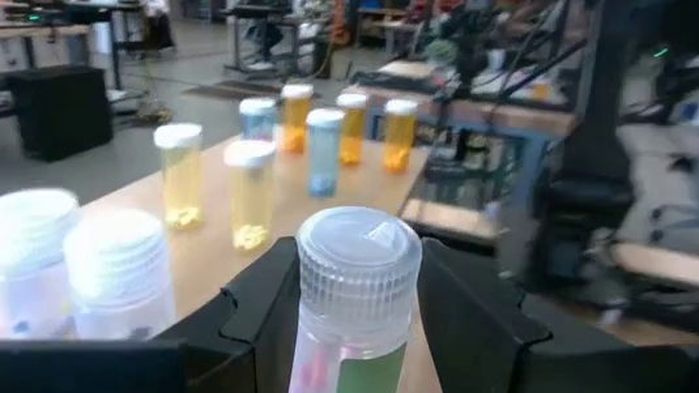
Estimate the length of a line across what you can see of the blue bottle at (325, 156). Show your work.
Physical size ≈ 6.5 cm
Opposite edges: (325, 109), (325, 196)
Apparent size = 196 - 109 = 87 px
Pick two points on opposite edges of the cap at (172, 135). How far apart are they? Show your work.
Physical size ≈ 2.6 cm
Opposite edges: (154, 135), (200, 135)
Apparent size = 200 - 154 = 46 px
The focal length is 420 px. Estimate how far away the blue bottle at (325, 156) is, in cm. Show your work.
Depth = focal length * physical size / apparent size = 420 * 6.5 / 87 = 31.4 cm
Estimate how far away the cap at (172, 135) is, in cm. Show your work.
Depth = focal length * physical size / apparent size = 420 * 2.6 / 46 = 23.7 cm
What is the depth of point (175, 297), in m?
0.204
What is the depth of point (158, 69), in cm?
474.4
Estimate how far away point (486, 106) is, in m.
1.354
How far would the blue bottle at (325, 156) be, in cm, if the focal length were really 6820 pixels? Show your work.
Depth = focal length * physical size / apparent size = 6820 * 6.5 / 87 = 509.5 cm
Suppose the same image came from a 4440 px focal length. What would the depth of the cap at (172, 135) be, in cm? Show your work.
Depth = focal length * physical size / apparent size = 4440 * 2.6 / 46 = 251.0 cm
